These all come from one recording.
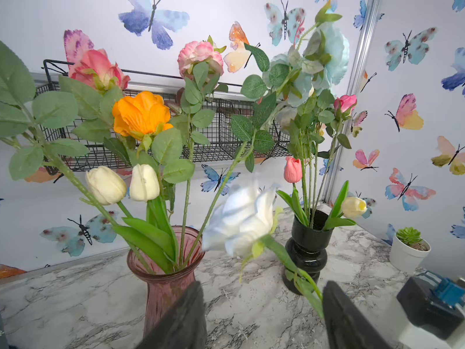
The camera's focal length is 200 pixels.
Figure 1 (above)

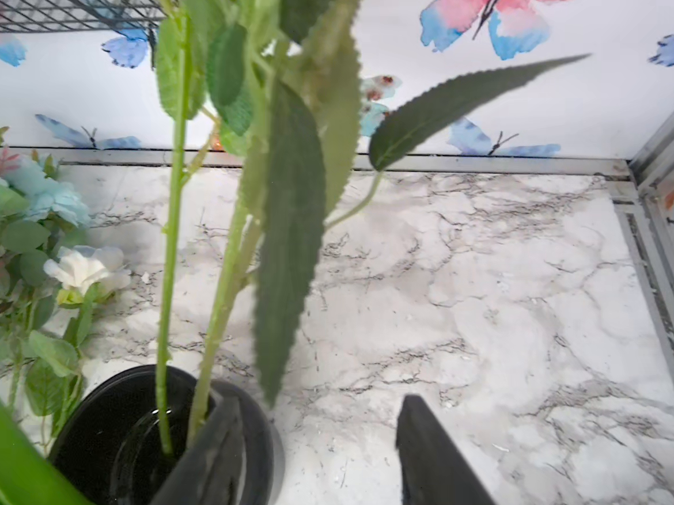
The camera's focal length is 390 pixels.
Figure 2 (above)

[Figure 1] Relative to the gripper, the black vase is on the right.
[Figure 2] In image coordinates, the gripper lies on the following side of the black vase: right.
